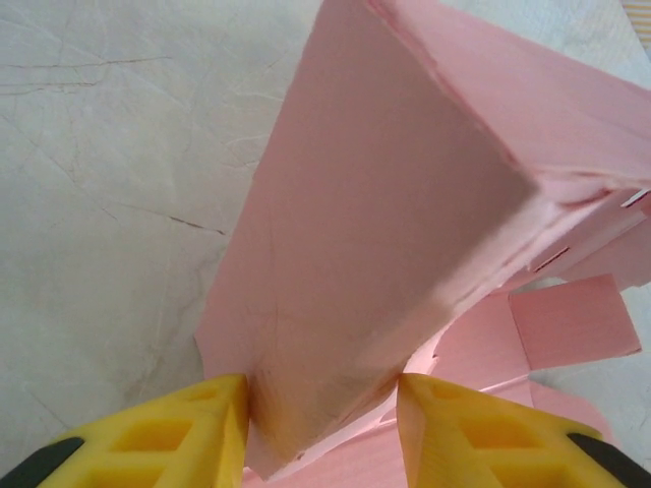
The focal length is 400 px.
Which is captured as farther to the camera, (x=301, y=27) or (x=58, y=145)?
(x=301, y=27)

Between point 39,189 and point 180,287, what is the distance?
0.150ft

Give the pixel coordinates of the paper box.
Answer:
[387, 225]

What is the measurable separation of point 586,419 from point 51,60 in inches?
10.79

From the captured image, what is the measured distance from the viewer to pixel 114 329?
107mm

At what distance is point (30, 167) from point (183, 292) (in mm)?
53

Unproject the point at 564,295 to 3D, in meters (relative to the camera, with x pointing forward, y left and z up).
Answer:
(0.173, -0.107, -0.022)

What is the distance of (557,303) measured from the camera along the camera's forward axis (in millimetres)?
174

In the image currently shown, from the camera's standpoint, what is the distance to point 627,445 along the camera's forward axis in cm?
21.7

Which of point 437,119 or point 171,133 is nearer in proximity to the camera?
point 437,119

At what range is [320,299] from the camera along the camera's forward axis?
68mm

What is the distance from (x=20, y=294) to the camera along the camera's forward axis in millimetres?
99

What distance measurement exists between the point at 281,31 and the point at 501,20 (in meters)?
0.206

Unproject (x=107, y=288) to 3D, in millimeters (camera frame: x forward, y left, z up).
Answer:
(109, 58, -12)

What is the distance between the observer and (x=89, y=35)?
12.7 centimetres

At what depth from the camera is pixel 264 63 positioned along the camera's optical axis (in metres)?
0.161

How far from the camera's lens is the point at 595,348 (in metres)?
0.166

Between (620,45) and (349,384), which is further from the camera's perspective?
(620,45)
